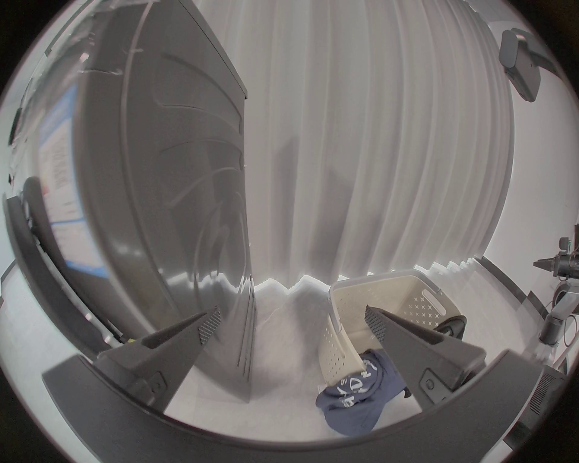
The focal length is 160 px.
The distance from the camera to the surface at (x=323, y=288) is 84.0 cm.
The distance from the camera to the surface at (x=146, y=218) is 8.2 cm.
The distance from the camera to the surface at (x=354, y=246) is 77.2 cm.
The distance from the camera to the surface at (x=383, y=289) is 46.5 cm.
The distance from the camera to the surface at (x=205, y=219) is 18.0 cm.
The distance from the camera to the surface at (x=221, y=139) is 21.2 cm.
